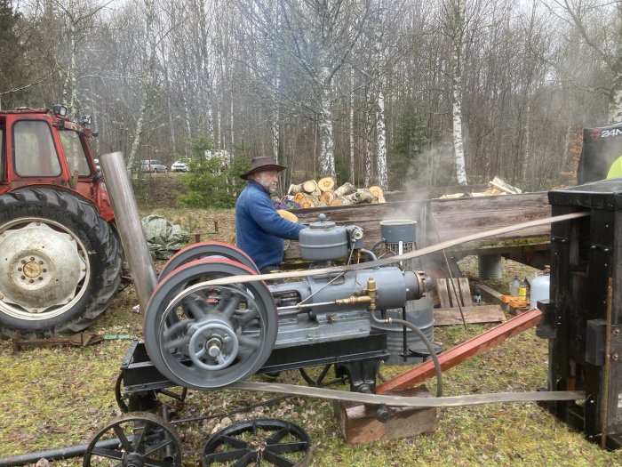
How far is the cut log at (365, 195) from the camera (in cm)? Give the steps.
Opposite edges: (354, 197), (373, 197)
True span ≈ 36.4 cm
Span in pixels = 373 - 354 = 19 px
Focal length ≈ 450 px
Distance from the camera = focal length · true span / span in pixels = 450 · 36.4 / 19 = 862.1 cm
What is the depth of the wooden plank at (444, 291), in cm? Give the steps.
Opposite edges: (443, 278), (445, 307)
True span ≈ 34.9 cm
Span in pixels = √((445 - 443)² + (307 - 278)²) = 29 px
Distance from the camera = focal length · true span / span in pixels = 450 · 34.9 / 29 = 541.6 cm
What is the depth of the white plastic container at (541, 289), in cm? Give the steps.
Opposite edges: (537, 274), (536, 307)
True span ≈ 36.3 cm
Span in pixels = √((537 - 536)² + (307 - 274)²) = 33 px
Distance from the camera = focal length · true span / span in pixels = 450 · 36.3 / 33 = 495.0 cm
